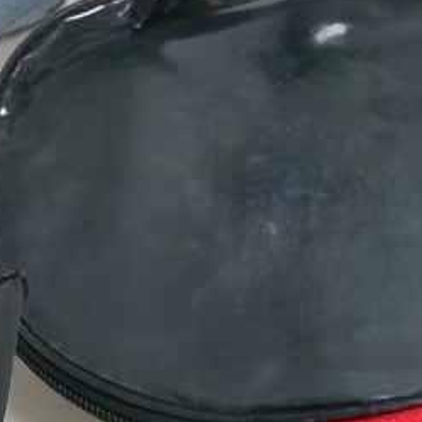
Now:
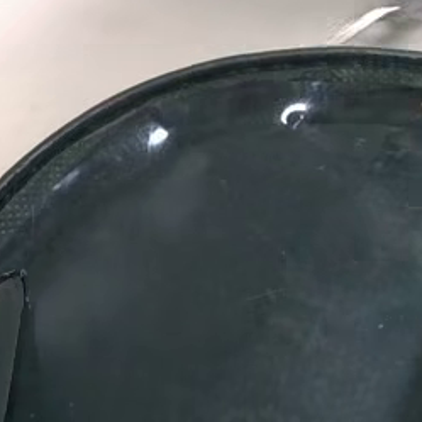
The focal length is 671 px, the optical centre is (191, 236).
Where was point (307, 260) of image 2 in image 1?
[254, 89]
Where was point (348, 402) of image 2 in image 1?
[289, 144]
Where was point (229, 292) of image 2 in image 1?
[221, 114]
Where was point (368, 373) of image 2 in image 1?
[295, 130]
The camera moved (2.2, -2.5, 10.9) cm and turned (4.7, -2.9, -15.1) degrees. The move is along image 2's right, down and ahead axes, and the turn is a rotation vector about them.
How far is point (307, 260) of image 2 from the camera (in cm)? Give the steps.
Match in image 1: (254, 89)
Lens distortion: small
With the camera's turn undone = (254, 89) rotated by (-4.7, 2.9, 15.1) degrees = (316, 170)
Parallax in y = 170 − 260 = -90 px
Pixels from centre = 170 − 236 = -66 px
Depth = (focal length × move down − pixels from centre × move ahead) / parallax = (671 × (-2.5) − (-66) × 10.9) / (-90) = (-1677.5 − (-719.4)) / (-90) = -958.1 / (-90) = 10.6 cm
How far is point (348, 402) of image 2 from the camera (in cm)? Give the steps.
Match in image 1: (289, 144)
Lens distortion: small
With the camera's turn undone = (289, 144) rotated by (-4.7, 2.9, 15.1) degrees = (336, 232)
Parallax in y = 232 − 402 = -170 px
Pixels from centre = 232 − 236 = -4 px
Depth = (focal length × move down − pixels from centre × move ahead) / parallax = (671 × (-2.5) − (-4) × 10.9) / (-170) = (-1677.5 − (-43.6)) / (-170) = -1633.9 / (-170) = 9.6 cm
